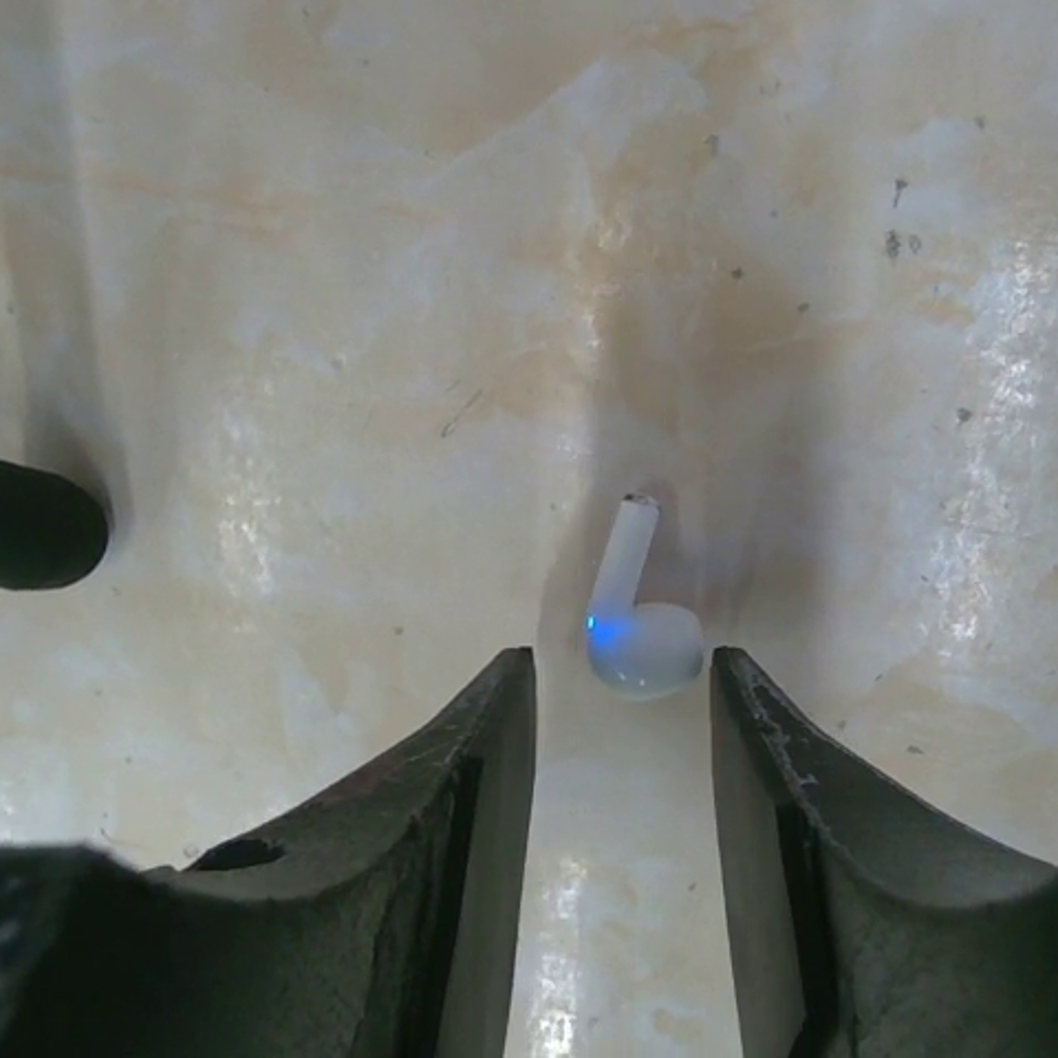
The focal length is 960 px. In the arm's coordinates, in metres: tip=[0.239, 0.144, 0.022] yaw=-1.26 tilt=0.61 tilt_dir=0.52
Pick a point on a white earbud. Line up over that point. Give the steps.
White earbud: pixel (644, 638)
Spot straight below the gripper: (623, 666)
Offset right in the image ~ 0.004 m
Offset up in the image ~ 0.005 m
Image right, in the arm's axes = (cos(yaw), sin(yaw)) = (cos(-1.26), sin(-1.26)) = (0.306, -0.952)
Image up, in the arm's axes = (-sin(yaw), cos(yaw)) = (0.952, 0.306)
Move = offset right * image right + offset up * image up = 0.004 * (0.306, -0.952) + 0.005 * (0.952, 0.306) = (0.006, -0.002) m
Target = tip + move = (0.239, 0.144) + (0.006, -0.002) = (0.245, 0.142) m
Distance to move = sqrt(0.006**2 + (-0.002)**2) = 0.006 m
Lined up to begin with (within 0.02 m)? 0.006 < 0.02, so yes
